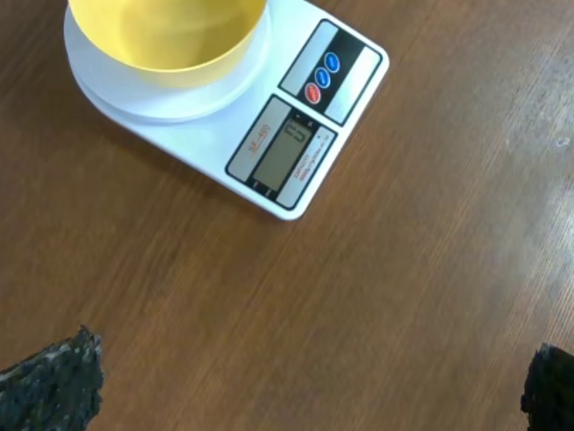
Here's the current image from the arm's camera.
| lens-to-pixel (210, 91) distance | 0.315 m |
| farther target (pixel (452, 44), pixel (410, 397)) | pixel (452, 44) |
| pixel (499, 355) distance to camera | 0.319 m |
| pixel (431, 278) z distance from camera | 0.329 m |
